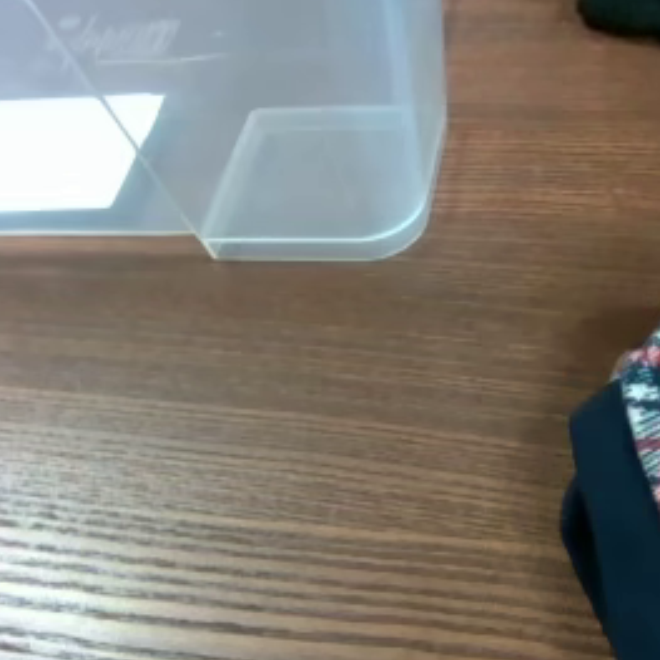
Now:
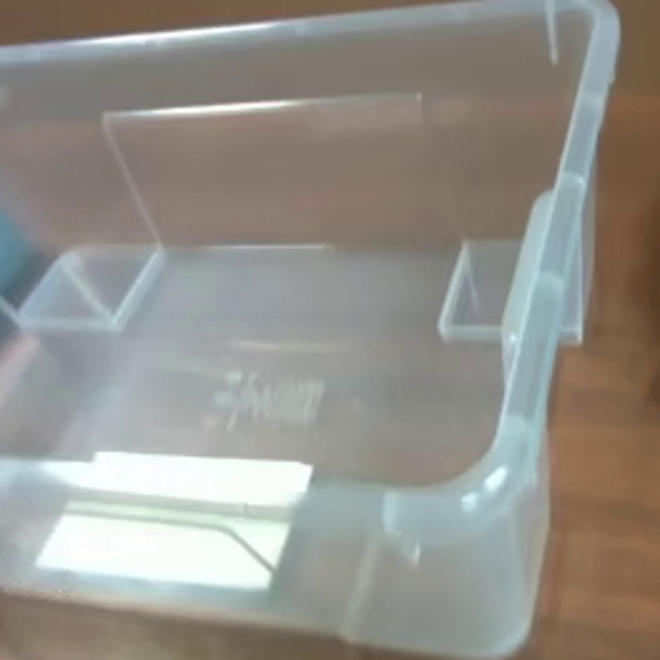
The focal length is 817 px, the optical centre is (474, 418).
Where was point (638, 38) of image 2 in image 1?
out of view
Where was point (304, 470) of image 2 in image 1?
[156, 101]
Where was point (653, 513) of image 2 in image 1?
[565, 114]
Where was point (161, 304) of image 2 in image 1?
out of view
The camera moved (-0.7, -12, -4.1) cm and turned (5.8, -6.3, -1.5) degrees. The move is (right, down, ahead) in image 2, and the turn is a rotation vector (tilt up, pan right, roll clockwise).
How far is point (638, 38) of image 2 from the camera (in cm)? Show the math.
Same point in image 1: out of view, so can't triangulate
Estimated depth ≈ 52.2 cm
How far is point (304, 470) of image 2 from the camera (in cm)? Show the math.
Same point in image 1: (156, 101)
Lens distortion: small
With the camera's turn undone = (156, 101) rotated by (-5.8, 6.3, 1.5) degrees = (271, 195)
Disparity in y = 195 − 470 = -275 px
Pixels from centre = 195 − 418 = -223 px
Depth = (focal length × move down − pixels from centre × move ahead) ÷ disparity = (817 × (-12) − (-223) × (-4.1)) ÷ (-275) = (-9804 − 914.3) ÷ (-275) = -10718.3 ÷ (-275) = 39.0 cm
